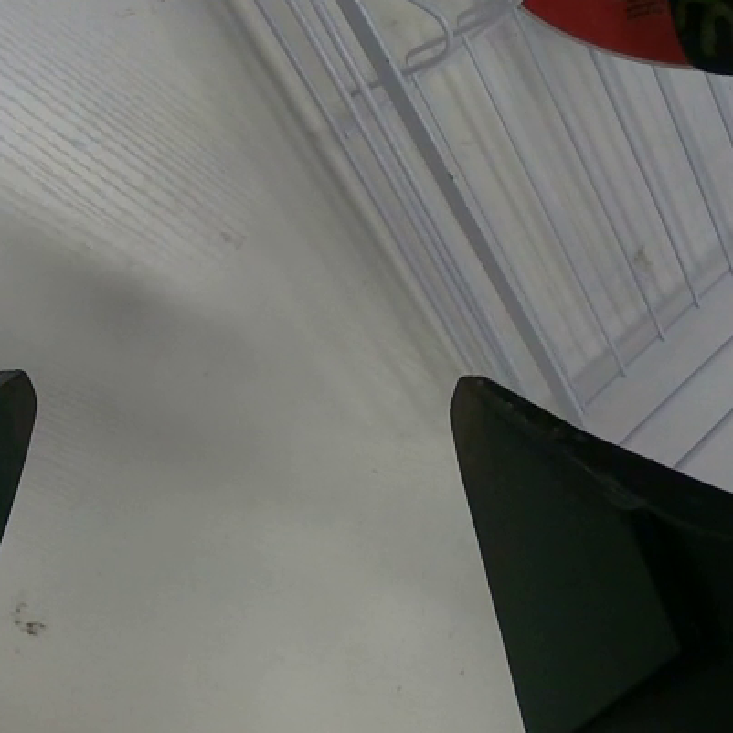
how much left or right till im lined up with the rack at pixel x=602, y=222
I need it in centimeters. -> Probably 18.2 cm to the right.
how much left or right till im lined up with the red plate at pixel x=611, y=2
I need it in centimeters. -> Probably 13.4 cm to the right.
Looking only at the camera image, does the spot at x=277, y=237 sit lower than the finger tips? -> No.
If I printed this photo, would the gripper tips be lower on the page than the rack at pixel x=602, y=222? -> Yes.
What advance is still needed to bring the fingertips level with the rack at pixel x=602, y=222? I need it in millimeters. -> 194 mm in the pointing direction.
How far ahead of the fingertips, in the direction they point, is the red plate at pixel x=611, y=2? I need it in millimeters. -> 177 mm or so.
